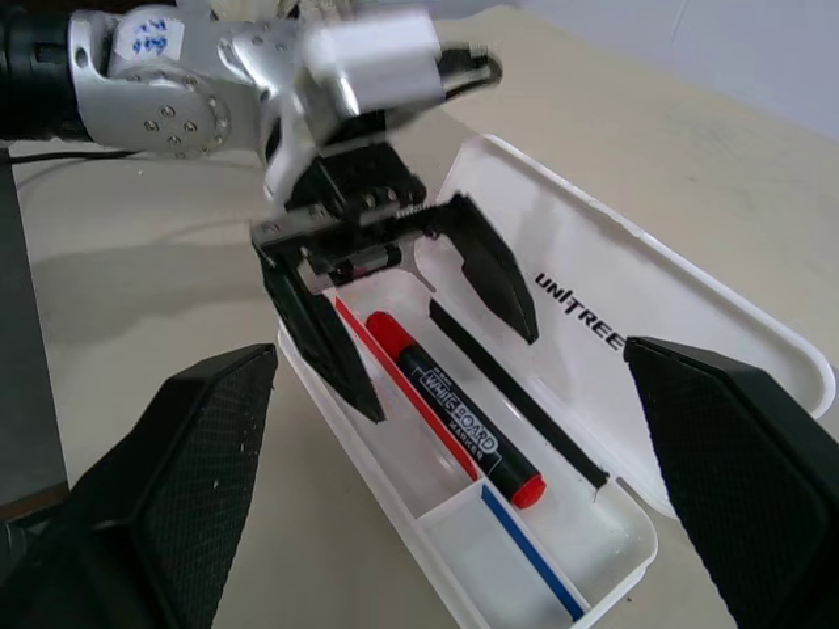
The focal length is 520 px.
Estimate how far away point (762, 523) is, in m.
0.063
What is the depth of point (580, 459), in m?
0.232
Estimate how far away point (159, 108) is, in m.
0.226
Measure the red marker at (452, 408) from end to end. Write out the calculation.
Actual span ≈ 12.1 cm
Endpoints: (368, 317), (537, 501)
Span in pixels = √((537 − 368)² + (501 − 317)²) = 250 px
